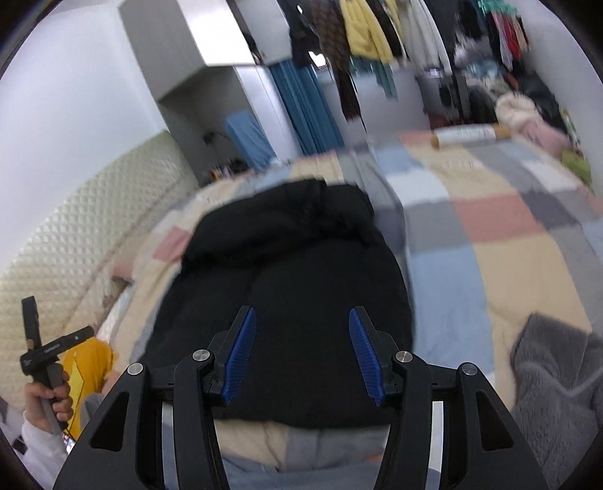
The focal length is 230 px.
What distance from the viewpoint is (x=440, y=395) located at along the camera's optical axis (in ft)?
0.201

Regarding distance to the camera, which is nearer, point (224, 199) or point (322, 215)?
point (322, 215)

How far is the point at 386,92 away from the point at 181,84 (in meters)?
1.444

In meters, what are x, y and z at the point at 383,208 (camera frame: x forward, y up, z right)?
(0.547, 0.107, 0.211)

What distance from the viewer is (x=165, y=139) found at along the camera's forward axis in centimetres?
113.3

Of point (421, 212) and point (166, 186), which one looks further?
point (166, 186)

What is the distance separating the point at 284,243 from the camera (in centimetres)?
47.7

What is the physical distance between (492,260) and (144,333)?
84.1cm

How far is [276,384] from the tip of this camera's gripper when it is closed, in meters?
0.195

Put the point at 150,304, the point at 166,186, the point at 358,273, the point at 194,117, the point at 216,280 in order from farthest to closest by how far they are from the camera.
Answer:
1. the point at 194,117
2. the point at 166,186
3. the point at 150,304
4. the point at 216,280
5. the point at 358,273

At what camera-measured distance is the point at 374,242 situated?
0.413 m

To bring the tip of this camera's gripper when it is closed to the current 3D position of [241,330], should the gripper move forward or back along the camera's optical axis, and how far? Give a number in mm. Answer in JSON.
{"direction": "back", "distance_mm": 33}

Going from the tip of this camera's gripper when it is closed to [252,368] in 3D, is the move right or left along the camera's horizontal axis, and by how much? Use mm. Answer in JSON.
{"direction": "left", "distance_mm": 67}

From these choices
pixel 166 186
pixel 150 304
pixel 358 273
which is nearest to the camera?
pixel 358 273

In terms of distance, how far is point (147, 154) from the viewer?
101.5 cm

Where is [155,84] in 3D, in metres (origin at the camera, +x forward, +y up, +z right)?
(0.963, 1.050, -0.905)

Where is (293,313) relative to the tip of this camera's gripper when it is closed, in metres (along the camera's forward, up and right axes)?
(0.233, -0.062, -0.011)

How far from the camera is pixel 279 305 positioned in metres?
0.386

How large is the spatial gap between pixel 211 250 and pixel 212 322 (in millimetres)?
182

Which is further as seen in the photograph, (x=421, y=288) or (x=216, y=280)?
(x=216, y=280)

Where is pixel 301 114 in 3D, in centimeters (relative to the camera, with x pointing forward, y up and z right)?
(195.5, 131.9, 2.6)

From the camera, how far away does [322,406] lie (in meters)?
0.229

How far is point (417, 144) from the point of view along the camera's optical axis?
780 mm

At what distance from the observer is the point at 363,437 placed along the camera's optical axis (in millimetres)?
221

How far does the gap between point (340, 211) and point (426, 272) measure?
19.8cm

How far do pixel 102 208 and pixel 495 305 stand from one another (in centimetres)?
136.0

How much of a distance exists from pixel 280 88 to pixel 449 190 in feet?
6.502
